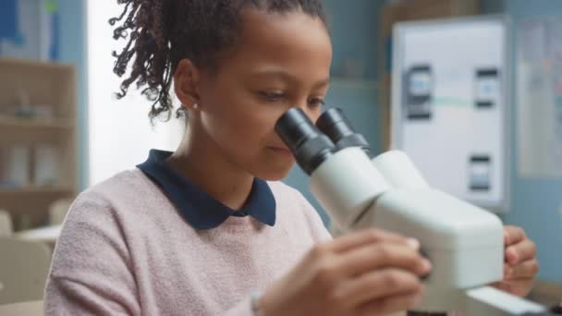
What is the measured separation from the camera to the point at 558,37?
11.3ft

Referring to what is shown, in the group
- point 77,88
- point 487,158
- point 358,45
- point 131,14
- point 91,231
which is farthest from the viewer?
point 358,45

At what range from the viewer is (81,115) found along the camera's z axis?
14.1ft

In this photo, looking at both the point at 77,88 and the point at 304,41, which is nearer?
the point at 304,41

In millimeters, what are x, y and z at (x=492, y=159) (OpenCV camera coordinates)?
(1143, 8, 3299)

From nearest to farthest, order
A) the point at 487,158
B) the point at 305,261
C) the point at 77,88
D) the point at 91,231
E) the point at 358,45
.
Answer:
the point at 305,261 < the point at 91,231 < the point at 487,158 < the point at 77,88 < the point at 358,45

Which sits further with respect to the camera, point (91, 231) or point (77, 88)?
point (77, 88)

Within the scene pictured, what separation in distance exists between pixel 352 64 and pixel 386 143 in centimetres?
69

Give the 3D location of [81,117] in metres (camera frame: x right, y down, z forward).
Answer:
(-1.40, -0.28, 4.29)

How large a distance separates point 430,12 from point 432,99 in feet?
3.31

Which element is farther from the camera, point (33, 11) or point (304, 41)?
point (33, 11)

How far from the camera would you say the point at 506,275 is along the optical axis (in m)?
0.68

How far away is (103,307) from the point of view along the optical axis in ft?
2.16

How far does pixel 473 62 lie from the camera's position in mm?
3375

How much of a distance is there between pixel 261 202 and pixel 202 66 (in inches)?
8.9

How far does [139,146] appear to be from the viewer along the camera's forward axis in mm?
4125

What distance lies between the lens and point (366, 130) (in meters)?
4.81

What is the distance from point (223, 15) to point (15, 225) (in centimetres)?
379

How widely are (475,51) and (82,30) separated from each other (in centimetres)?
267

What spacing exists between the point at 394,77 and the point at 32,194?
2557 millimetres

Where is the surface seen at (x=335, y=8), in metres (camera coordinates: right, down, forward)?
(0.43, -1.17, 4.76)

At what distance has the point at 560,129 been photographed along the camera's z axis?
136 inches

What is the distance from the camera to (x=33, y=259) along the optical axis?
156 centimetres
